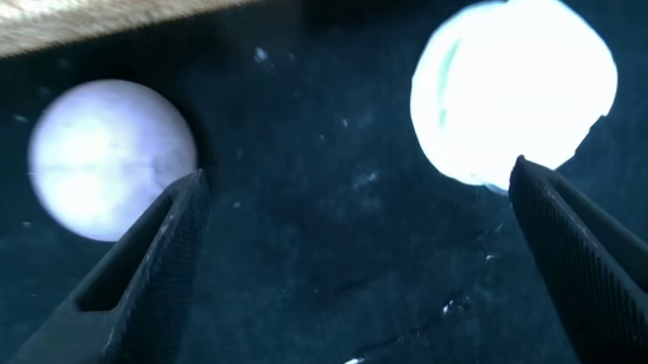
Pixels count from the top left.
**Depth difference? the spot at pixel 241,330 vs. the mauve ball at 110,157. No need to be exact.**
3 in

**The spot at pixel 229,255 is less than 6 in from camera, true? Answer yes or no.**
no

**What's the distance from my viewpoint to the spot at pixel 15,56? No need to be exact.**
7 in

**What's the z-distance of the spot at pixel 36,281 from the camera? No need to be exact.**
8 in

**please estimate depth for the spot at pixel 91,301
No need to be exact.**
3 in

**I need to know if the spot at pixel 381,238 is closer than 20 in to the camera. Answer yes or no.**
yes

**So how far away from us is the spot at pixel 274,326 in this picture? No need to be exact.**
10 in

**How far is the mauve ball at 110,157 away from the spot at pixel 91,301? No need to be exact.**
4 in

